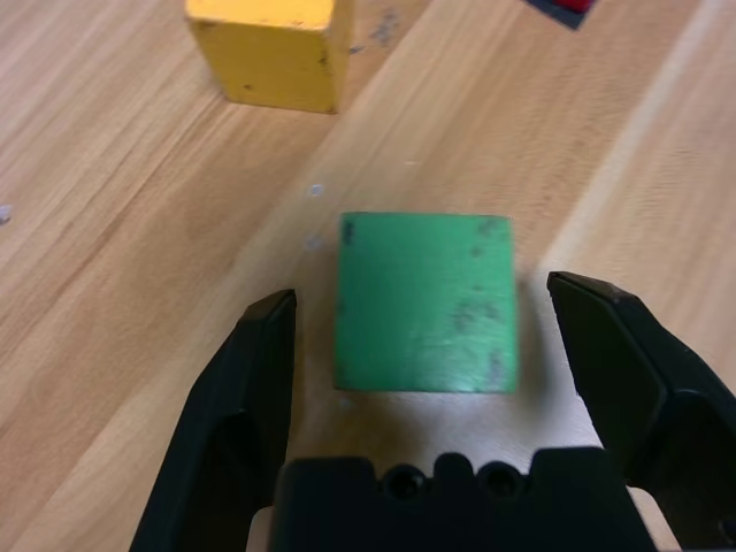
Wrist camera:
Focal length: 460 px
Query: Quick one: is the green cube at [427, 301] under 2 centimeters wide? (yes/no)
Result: no
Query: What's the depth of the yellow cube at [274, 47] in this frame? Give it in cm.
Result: roughly 12.4 centimeters
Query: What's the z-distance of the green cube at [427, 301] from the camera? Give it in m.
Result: roughly 0.108 meters
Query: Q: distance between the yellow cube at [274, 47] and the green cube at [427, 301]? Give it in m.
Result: roughly 0.081 meters
